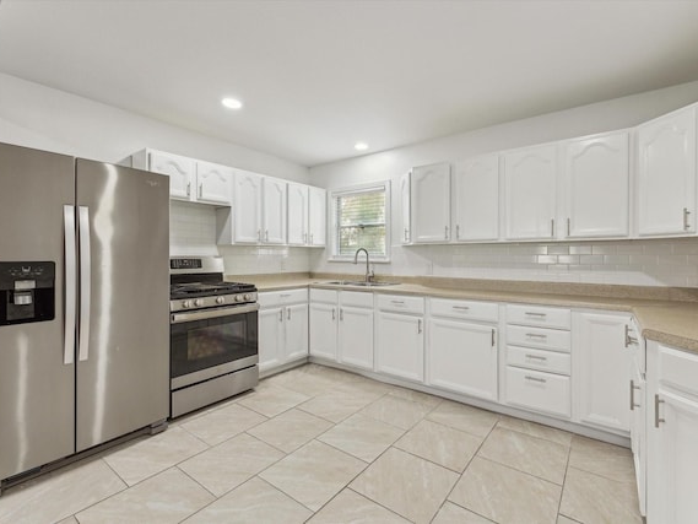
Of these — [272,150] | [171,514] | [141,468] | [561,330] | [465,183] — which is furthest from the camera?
[272,150]

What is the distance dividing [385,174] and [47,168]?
313cm

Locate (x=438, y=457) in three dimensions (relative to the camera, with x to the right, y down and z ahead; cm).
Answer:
(56, 122, 219)

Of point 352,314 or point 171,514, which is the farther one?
point 352,314

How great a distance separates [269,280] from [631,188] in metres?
3.57

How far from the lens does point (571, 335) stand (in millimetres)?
2433

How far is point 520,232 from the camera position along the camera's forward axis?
2933mm

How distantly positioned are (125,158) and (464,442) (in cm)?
355

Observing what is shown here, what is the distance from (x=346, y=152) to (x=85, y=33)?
106 inches

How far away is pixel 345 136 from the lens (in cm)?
373

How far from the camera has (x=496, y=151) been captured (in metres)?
3.29

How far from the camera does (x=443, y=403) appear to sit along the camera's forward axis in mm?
3010

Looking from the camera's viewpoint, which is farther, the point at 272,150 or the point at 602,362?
the point at 272,150

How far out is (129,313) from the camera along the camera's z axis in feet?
7.68

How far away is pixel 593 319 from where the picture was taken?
2.35 meters

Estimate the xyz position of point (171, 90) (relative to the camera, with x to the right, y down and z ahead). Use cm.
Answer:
(-137, -133, 274)

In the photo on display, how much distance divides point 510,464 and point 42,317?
2.84 m

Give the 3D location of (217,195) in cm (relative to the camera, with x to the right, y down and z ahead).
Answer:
(-128, -65, 346)

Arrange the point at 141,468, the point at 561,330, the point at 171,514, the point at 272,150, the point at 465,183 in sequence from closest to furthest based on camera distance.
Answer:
the point at 171,514, the point at 141,468, the point at 561,330, the point at 465,183, the point at 272,150

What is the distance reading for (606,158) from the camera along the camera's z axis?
99.5 inches

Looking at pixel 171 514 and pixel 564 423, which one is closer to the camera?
pixel 171 514

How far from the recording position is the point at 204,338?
9.39 feet

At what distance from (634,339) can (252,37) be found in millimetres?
2821
